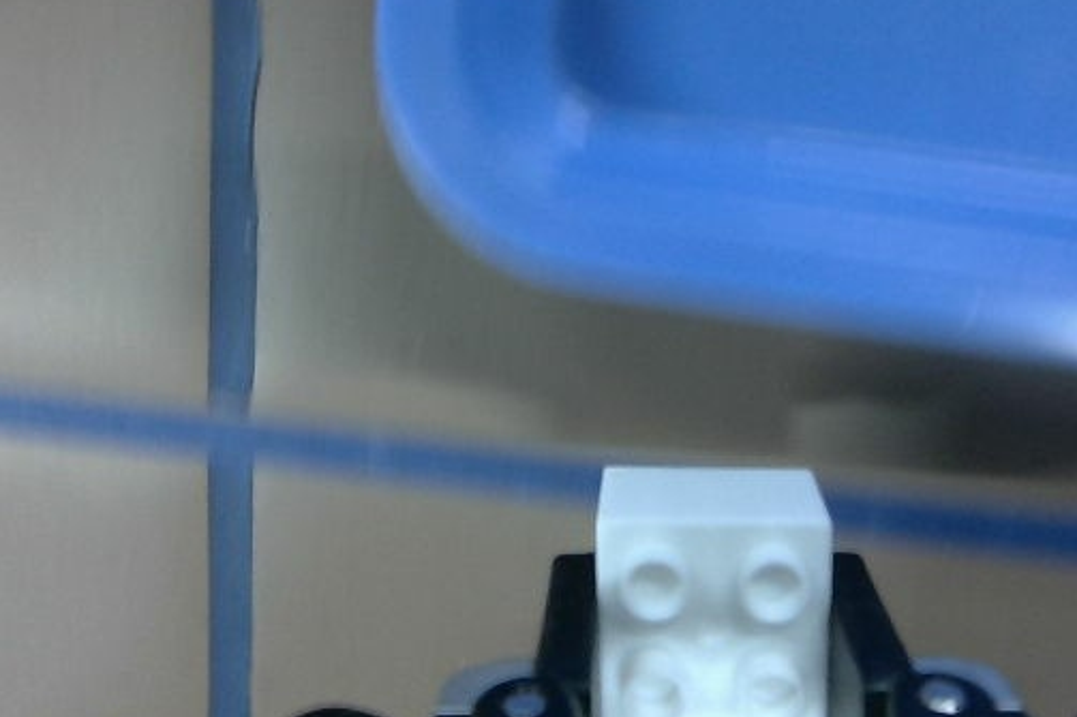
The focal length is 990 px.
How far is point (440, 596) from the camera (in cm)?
23.0
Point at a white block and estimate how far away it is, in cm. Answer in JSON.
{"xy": [711, 555], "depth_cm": 13.4}
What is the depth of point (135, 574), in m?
0.237
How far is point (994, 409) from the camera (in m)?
0.204
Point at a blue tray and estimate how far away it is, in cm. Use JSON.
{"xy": [913, 37], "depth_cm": 19.7}
